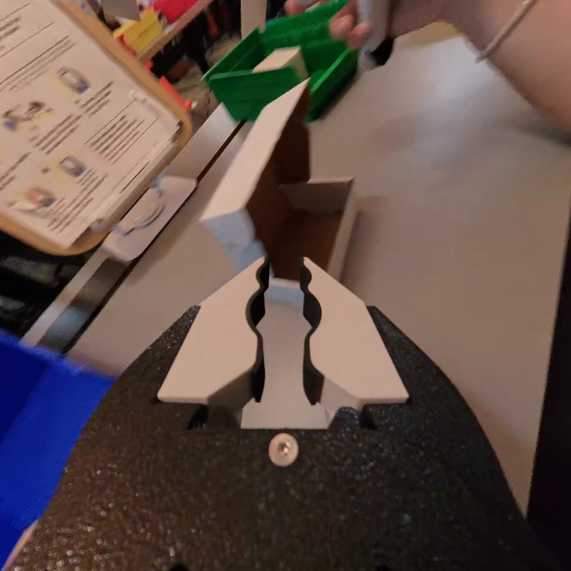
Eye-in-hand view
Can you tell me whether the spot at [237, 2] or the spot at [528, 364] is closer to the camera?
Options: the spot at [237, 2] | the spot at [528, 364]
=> the spot at [528, 364]
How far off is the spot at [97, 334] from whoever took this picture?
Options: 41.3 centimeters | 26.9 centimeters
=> 41.3 centimeters
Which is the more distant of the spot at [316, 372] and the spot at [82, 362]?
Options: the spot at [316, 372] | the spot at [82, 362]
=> the spot at [82, 362]
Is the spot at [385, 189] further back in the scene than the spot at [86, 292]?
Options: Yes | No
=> No
